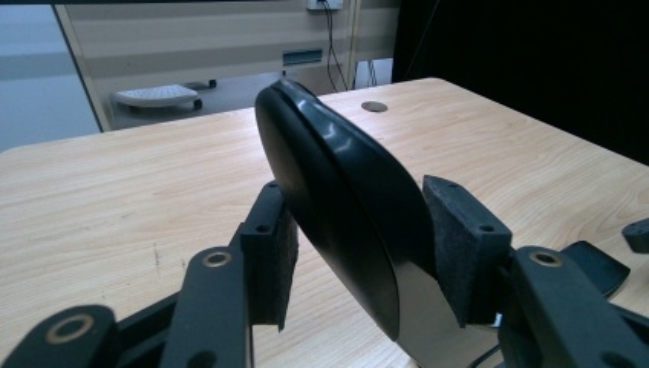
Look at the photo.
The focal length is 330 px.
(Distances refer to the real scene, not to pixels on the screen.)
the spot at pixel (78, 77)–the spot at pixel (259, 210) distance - 1.417 m
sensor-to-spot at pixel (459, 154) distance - 0.488 m
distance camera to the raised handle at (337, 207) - 0.070 m
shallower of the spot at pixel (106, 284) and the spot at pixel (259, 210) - the spot at pixel (259, 210)
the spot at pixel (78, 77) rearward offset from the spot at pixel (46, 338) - 1.106 m
